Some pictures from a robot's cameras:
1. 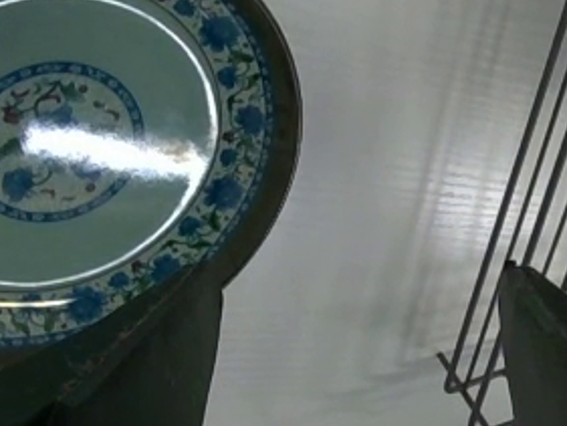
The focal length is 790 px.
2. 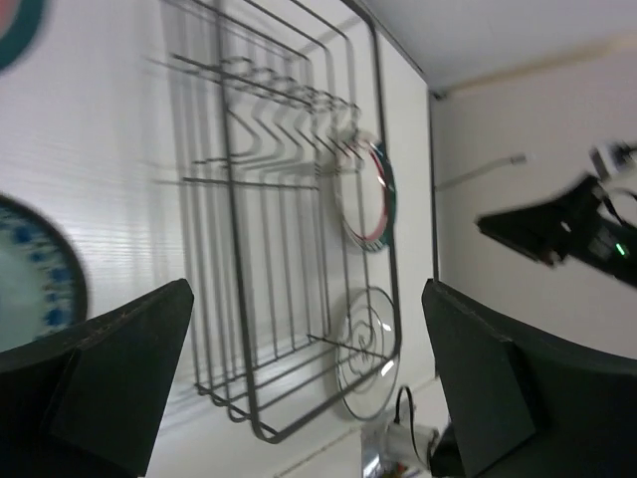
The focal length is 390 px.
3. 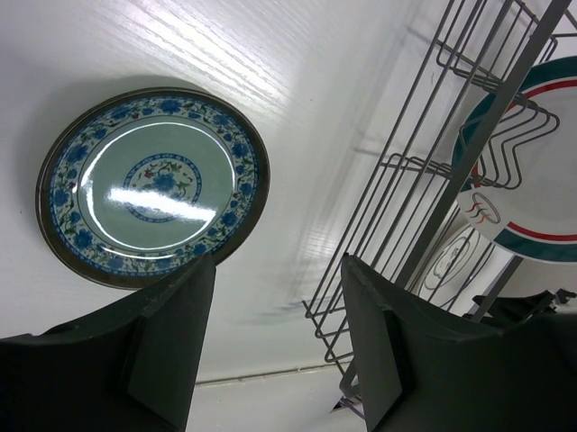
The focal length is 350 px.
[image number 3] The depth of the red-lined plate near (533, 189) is 35.4 centimetres.
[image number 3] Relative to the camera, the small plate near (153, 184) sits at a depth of 24.0 centimetres.
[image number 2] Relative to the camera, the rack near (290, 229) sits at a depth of 48.1 centimetres.
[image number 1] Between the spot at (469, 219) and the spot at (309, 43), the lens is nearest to the spot at (309, 43).
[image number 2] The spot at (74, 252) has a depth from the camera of 27.2 centimetres.
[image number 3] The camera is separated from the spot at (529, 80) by 35.2 centimetres.
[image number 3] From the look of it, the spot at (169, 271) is 27.6 centimetres from the camera.
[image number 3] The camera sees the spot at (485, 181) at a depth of 37.1 centimetres.
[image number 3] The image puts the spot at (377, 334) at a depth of 8.5 centimetres.
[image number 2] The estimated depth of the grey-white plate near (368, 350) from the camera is 62.6 centimetres.
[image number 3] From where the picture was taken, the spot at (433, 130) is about 38.1 centimetres away.
